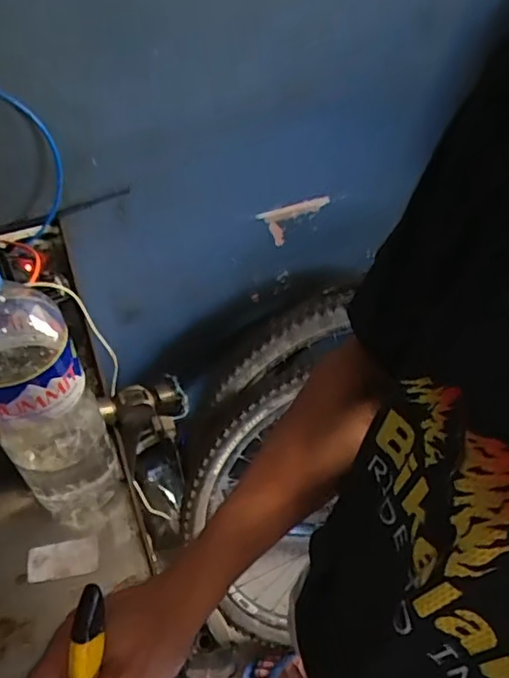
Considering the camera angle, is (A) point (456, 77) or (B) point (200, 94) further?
(A) point (456, 77)

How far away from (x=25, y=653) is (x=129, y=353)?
25.81 inches

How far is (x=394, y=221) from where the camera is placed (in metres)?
1.157

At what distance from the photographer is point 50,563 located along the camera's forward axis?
0.553m

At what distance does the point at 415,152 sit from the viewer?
3.466 feet

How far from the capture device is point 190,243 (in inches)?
40.62

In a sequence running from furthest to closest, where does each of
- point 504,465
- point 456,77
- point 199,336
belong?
point 199,336 > point 456,77 > point 504,465

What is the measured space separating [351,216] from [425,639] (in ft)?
2.918

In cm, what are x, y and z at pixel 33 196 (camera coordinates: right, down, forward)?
(-33.8, -21.4, 91.7)

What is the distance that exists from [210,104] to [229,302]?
1.322 feet

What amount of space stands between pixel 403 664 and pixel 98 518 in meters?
0.366

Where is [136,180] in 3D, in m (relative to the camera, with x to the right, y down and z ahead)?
(-0.173, -0.229, 0.883)

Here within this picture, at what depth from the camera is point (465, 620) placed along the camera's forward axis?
0.274 m

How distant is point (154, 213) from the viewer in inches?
37.22

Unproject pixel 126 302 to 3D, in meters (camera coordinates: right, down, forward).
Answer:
(-0.225, -0.061, 1.033)

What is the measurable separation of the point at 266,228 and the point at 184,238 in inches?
5.63

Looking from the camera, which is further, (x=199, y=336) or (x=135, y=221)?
(x=199, y=336)

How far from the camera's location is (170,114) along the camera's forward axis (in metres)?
0.811

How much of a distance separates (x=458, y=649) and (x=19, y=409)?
13.03 inches

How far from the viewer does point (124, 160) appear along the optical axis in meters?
0.859

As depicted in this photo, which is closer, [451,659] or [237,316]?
[451,659]

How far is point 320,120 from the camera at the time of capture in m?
0.936

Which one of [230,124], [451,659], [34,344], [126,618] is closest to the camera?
[451,659]
